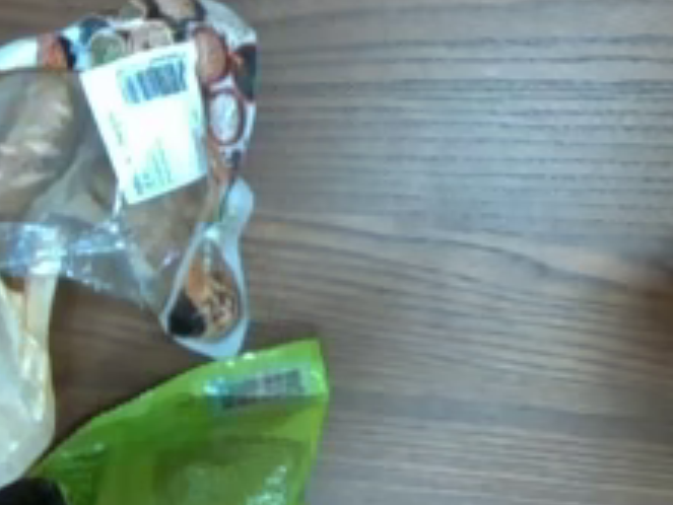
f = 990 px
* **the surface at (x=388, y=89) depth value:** 430 millimetres
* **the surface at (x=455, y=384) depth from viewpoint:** 436 millimetres
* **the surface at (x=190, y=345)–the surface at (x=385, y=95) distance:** 129 millimetres
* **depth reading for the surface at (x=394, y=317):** 434 millimetres
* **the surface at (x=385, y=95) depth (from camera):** 430 millimetres
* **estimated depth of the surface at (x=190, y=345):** 417 millimetres
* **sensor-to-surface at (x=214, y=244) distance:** 401 millimetres
